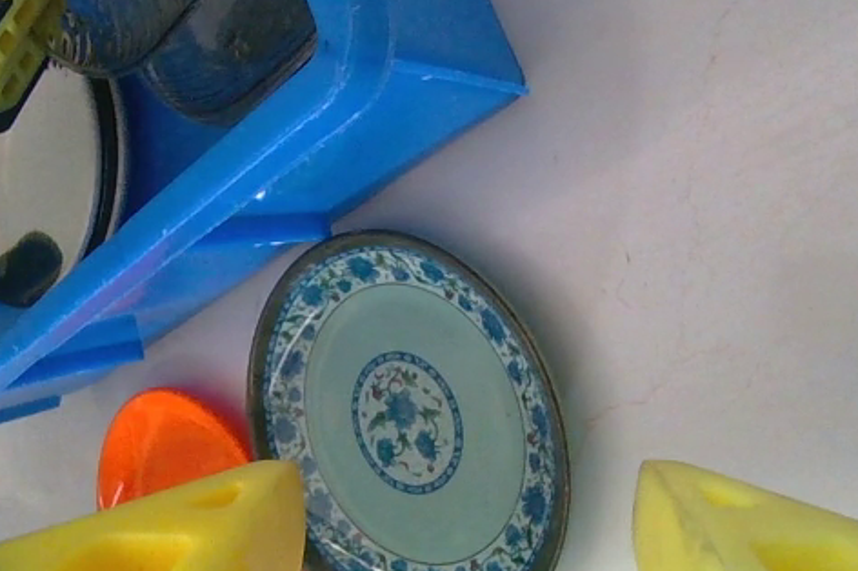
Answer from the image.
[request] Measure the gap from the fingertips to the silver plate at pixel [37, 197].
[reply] 14.5 inches.
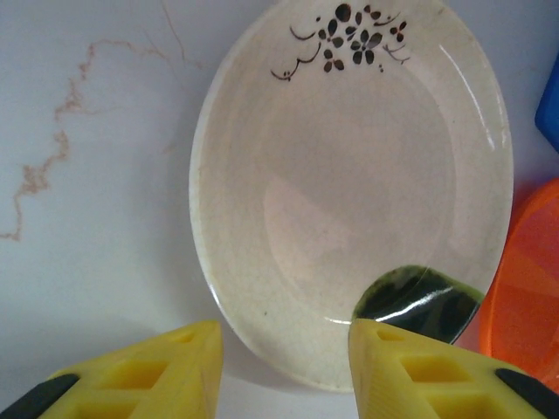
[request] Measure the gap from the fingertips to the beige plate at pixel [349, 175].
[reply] 2.7 inches.
